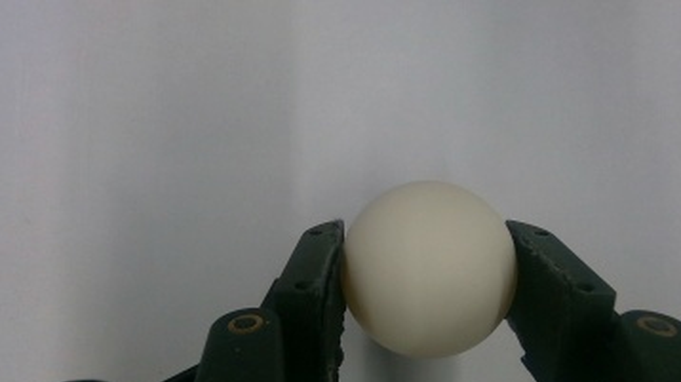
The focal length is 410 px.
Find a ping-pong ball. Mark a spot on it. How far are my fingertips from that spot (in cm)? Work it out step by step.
Where the fingertips would meet: at (423, 255), depth ≈ 11.4 cm
Ping-pong ball: at (428, 284), depth ≈ 7.2 cm
Forward = object depth - fingertip depth = 7.2 - 11.4 = -4.2 cm
Right of the fingertips ≈ -0.2 cm
Down from the fingertips ≈ 0.2 cm
Total distance = √(forward² + right² + down²) = √((-4.2)² + (-0.2)² + 0.2²) = 4.2 cm
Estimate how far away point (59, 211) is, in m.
0.140
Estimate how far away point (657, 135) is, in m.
0.141
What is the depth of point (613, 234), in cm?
13.9
